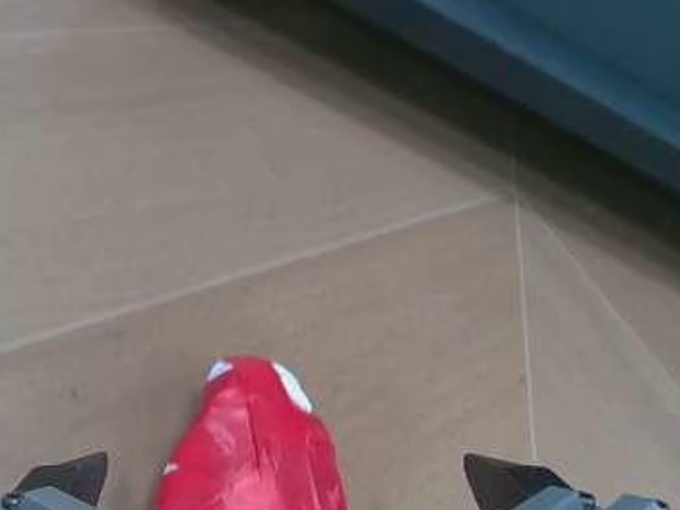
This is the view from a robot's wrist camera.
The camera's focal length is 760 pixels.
Pick the nearer of pixel column 467, row 305 and pixel column 70, row 255.
1) pixel column 467, row 305
2) pixel column 70, row 255
Answer: 2)
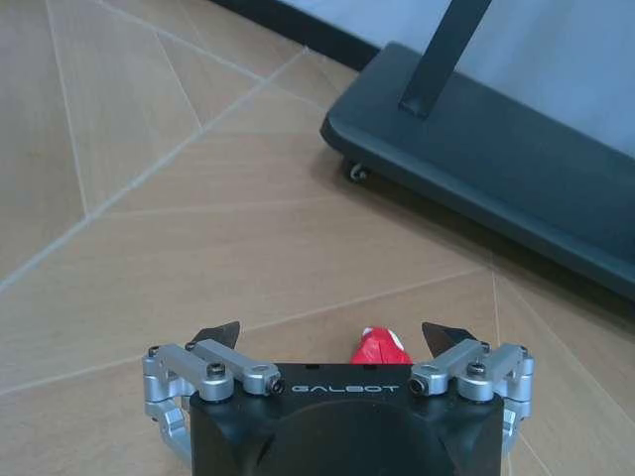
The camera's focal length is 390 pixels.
Pick the nearer of pixel column 143, row 228 and the red wad at pixel column 379, row 345.
1) the red wad at pixel column 379, row 345
2) pixel column 143, row 228
Answer: 1)
